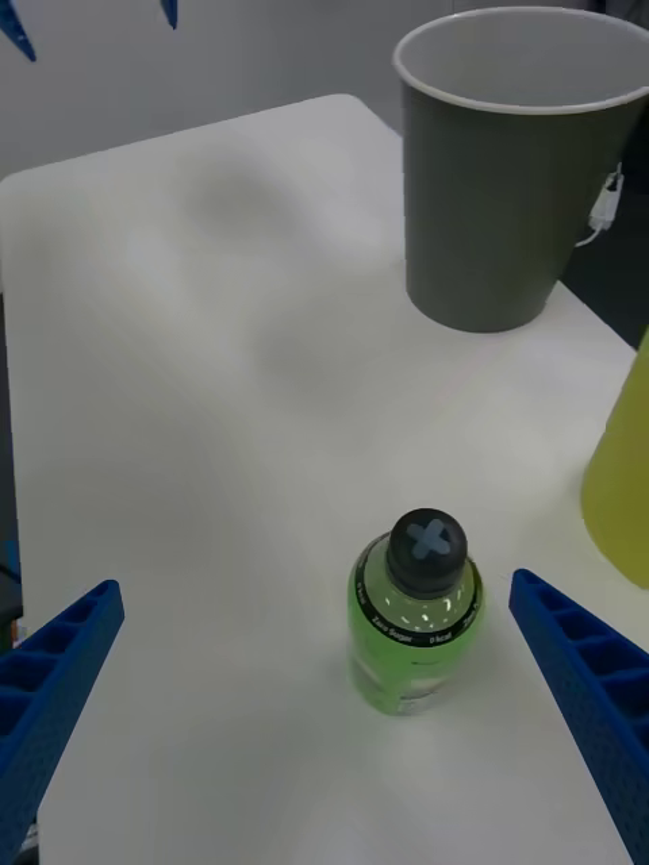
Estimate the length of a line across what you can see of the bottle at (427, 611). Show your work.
Physical size ≈ 5.7 cm
Opposite edges: (348, 611), (479, 611)
Size in pixels = 479 - 348 = 131 px
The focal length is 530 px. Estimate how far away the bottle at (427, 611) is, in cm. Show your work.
Distance from the camera = focal length * physical size / size in pixels = 530 * 5.7 / 131 = 23.1 cm
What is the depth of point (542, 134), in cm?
37.0
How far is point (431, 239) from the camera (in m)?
0.49
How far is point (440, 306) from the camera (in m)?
0.55
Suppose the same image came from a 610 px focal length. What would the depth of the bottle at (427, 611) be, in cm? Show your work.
Distance from the camera = focal length * physical size / size in pixels = 610 * 5.7 / 131 = 26.5 cm
